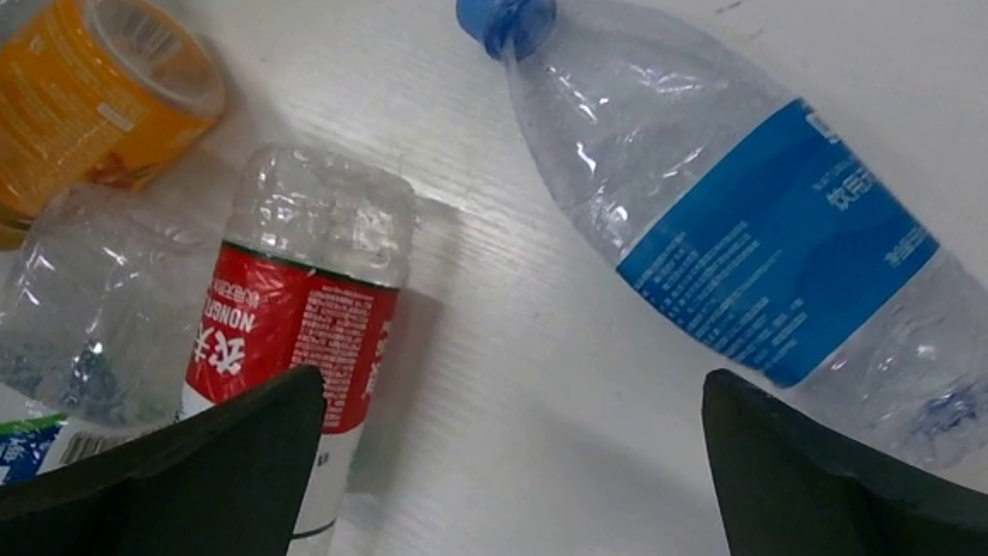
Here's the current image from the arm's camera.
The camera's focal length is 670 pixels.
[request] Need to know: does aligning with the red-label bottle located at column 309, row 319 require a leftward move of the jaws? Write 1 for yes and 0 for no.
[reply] 1
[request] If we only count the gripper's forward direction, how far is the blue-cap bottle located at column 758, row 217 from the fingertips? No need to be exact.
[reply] 6 centimetres
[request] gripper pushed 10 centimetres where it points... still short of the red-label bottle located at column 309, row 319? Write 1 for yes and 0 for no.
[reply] 0
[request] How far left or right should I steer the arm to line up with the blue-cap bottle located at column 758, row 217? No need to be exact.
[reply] 7 centimetres to the right
